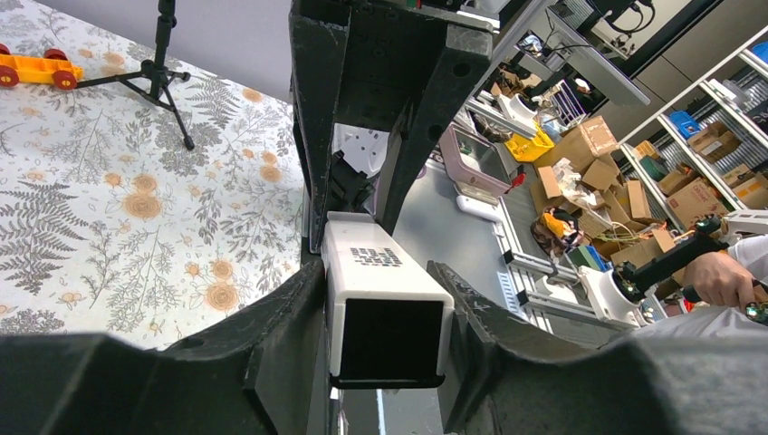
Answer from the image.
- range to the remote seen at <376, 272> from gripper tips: 4.0 centimetres
